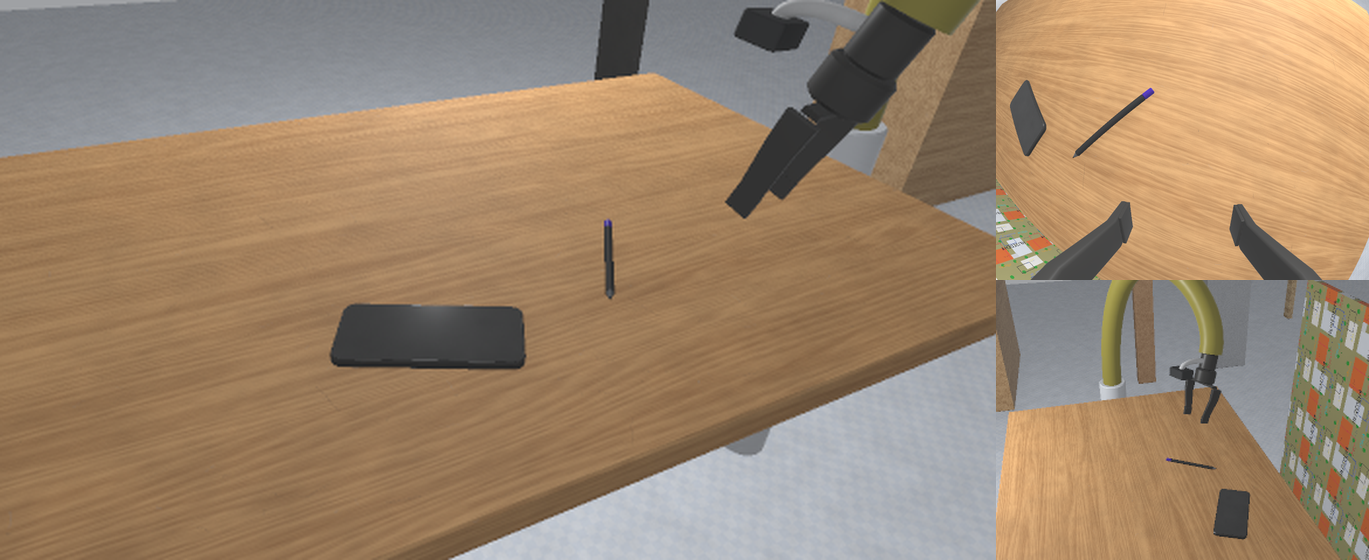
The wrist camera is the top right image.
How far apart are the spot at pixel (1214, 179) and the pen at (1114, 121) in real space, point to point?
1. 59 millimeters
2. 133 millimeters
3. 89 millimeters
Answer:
2.
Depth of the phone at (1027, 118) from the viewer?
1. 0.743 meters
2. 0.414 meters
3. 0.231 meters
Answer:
3.
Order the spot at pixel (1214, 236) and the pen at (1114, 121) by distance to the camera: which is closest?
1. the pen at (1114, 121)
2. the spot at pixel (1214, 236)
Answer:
2.
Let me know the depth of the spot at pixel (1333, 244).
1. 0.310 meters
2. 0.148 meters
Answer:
2.
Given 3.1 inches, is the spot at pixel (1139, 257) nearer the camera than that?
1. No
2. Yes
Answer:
1.
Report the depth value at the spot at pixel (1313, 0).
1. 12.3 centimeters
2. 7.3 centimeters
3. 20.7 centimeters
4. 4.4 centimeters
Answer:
3.
